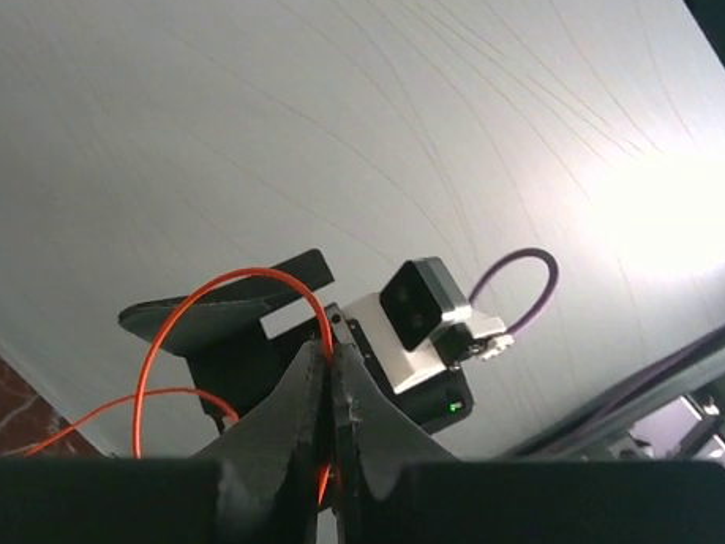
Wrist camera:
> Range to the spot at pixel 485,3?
~70 cm
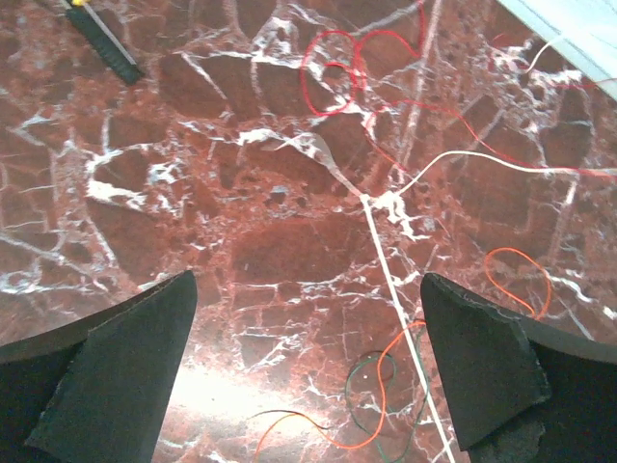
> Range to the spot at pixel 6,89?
~32 cm
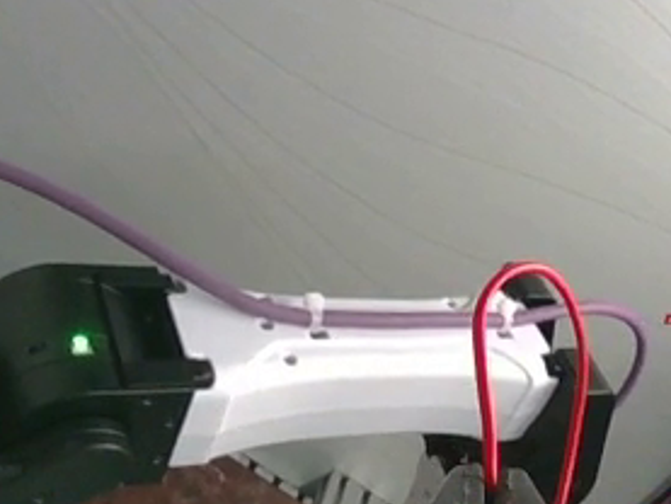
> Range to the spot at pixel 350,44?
~81 cm
